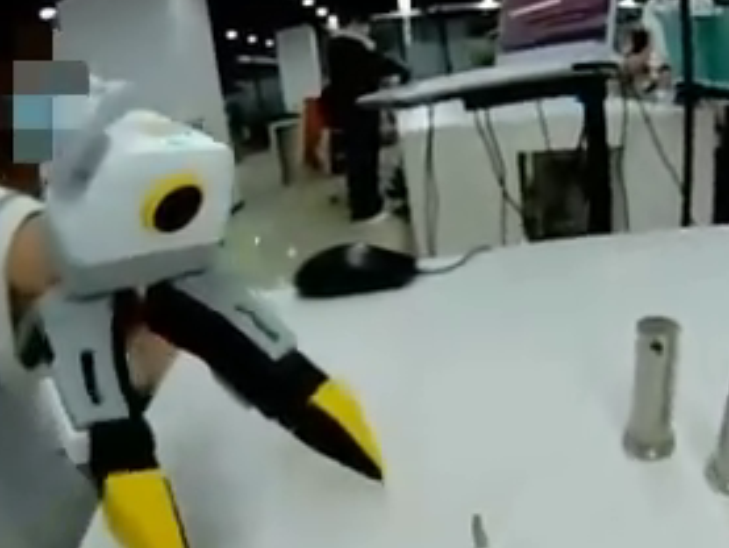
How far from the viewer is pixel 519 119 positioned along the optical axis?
184.4 cm

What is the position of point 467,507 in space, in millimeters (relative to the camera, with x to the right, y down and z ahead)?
(43, 99, 220)

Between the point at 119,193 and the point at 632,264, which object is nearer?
the point at 119,193

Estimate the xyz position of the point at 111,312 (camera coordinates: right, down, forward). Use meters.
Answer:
(-0.103, 0.010, 0.211)

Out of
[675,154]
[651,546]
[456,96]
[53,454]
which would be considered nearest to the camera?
[651,546]

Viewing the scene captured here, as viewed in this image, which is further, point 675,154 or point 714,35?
point 675,154

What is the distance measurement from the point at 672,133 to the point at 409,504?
1.92 meters

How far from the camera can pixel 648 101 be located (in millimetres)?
1770

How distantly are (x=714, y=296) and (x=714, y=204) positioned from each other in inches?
76.78

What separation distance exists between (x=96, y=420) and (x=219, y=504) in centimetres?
10.6

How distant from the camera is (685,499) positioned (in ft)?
0.63

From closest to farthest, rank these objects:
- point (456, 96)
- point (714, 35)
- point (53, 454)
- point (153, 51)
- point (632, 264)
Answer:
point (53, 454) → point (632, 264) → point (456, 96) → point (714, 35) → point (153, 51)

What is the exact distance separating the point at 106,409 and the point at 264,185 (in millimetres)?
5619

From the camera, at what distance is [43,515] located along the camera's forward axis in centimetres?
25.2

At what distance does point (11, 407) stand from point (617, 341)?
0.37 m

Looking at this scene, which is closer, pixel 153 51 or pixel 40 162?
pixel 40 162

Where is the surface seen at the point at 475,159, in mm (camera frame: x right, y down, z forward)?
(384, -425, 1977)

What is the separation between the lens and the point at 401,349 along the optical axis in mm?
371

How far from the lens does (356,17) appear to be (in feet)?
17.45

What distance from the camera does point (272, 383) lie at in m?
0.24

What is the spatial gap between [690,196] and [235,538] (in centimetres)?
195.4

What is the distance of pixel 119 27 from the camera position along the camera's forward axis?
383.8 cm

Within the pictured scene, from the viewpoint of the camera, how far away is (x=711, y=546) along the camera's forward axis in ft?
0.54
